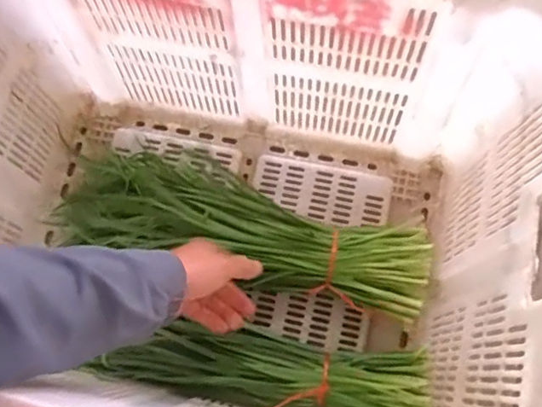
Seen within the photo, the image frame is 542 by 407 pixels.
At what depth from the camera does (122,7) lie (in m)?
0.682

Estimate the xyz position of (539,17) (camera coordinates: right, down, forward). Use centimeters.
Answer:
(24.3, -16.7, 54.1)

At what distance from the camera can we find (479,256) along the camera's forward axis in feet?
2.184

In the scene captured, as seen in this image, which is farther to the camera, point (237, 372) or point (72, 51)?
point (72, 51)

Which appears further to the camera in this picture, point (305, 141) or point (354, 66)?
point (305, 141)

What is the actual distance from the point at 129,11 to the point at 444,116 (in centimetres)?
41.1

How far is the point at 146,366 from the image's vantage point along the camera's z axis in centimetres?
69.3

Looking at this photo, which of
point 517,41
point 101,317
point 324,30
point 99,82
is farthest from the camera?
point 99,82

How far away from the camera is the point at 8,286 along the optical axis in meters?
0.439

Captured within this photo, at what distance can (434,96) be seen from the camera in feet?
2.403

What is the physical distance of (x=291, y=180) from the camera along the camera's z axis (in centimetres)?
86.0

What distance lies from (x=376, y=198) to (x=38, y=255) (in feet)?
1.686

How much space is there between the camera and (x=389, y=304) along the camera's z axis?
2.406 ft

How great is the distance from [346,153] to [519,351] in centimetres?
43.9

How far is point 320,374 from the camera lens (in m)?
0.690

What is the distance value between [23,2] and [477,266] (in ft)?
2.048

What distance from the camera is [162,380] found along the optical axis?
689 millimetres

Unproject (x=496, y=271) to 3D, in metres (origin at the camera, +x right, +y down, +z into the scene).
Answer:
(0.231, 0.071, 0.601)

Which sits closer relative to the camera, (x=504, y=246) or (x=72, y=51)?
(x=504, y=246)

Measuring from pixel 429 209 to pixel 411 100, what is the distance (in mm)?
178

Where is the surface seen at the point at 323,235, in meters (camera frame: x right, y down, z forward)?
(0.066, 0.042, 0.743)

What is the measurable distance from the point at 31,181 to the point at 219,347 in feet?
1.179

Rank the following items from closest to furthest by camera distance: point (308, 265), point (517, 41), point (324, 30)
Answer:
point (517, 41), point (324, 30), point (308, 265)
